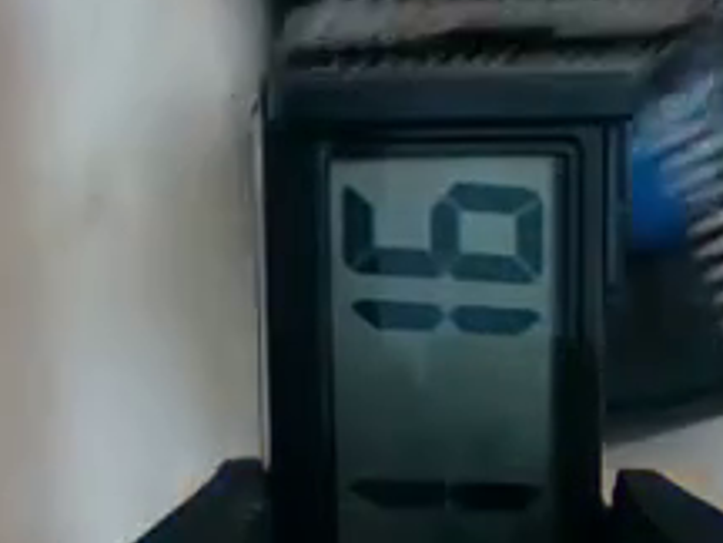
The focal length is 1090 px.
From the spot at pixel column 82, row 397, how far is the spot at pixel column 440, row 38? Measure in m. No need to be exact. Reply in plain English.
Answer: Best guess: 0.11 metres.
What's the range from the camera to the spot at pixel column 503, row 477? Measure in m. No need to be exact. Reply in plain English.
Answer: It's about 0.10 metres away.
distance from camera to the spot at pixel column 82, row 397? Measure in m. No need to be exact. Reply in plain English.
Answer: Estimated at 0.23 metres.
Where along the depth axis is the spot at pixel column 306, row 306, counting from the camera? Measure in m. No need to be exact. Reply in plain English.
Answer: About 0.10 metres from the camera.
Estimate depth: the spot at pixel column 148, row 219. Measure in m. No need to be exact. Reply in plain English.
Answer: That's 0.25 metres.
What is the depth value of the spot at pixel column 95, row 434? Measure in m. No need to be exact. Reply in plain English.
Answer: I'd estimate 0.23 metres.
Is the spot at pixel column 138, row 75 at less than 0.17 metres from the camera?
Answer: no
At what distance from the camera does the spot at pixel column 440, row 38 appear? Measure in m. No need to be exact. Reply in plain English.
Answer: That's 0.25 metres.
